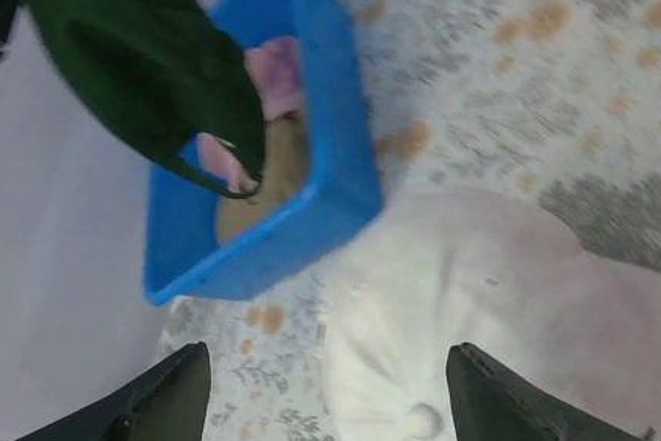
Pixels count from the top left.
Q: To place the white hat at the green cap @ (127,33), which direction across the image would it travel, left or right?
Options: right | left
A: left
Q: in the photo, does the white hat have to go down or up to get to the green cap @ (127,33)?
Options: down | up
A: up
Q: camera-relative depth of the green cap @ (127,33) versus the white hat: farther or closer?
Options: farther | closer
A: farther
